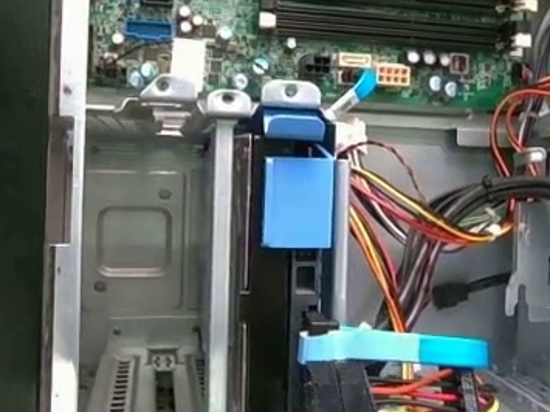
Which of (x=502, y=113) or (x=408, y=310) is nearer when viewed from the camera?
(x=408, y=310)

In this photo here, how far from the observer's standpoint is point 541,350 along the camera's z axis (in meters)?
0.335

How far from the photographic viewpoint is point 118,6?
11.57 inches

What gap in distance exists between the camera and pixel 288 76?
31.2cm

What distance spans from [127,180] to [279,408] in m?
0.169

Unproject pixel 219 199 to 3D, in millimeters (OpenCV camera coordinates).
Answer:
(-16, -2, 178)

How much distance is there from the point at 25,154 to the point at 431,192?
9.83 inches

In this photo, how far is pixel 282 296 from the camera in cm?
18.3

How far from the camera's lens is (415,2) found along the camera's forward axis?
1.043 ft

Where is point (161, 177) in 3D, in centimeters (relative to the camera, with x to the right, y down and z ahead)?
(-5.8, -1.5, 32.0)

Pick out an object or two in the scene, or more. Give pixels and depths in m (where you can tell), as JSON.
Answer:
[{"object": "blue plastic rail", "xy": [299, 202], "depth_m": 0.177}, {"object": "flat blue cable", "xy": [397, 350]}]

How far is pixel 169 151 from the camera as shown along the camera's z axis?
319mm

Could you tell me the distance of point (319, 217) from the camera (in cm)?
17.8

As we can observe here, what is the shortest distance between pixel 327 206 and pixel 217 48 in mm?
155

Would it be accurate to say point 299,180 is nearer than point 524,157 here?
Yes

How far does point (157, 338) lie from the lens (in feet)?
1.065

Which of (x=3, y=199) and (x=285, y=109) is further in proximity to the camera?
(x=285, y=109)

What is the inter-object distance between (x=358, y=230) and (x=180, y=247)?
102 millimetres
